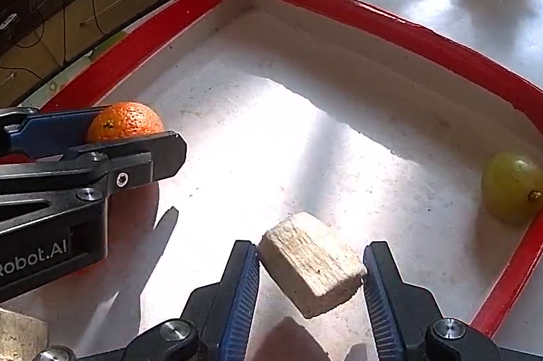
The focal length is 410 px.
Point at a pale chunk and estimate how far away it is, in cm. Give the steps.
Pixel: (313, 266)
Edges: (278, 224), (344, 302)
Size in pixels = sqrt((344 - 278)**2 + (302 - 224)**2) = 102 px
Actual size ~ 2.9 cm
Depth = focal length * actual size / size in pixels = 410 * 2.9 / 102 = 11.7 cm
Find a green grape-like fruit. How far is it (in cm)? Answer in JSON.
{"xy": [513, 182], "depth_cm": 13.0}
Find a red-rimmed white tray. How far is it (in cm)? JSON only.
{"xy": [305, 98], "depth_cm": 19.0}
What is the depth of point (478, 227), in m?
0.143
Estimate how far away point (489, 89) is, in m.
0.158
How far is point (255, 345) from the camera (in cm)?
13.0
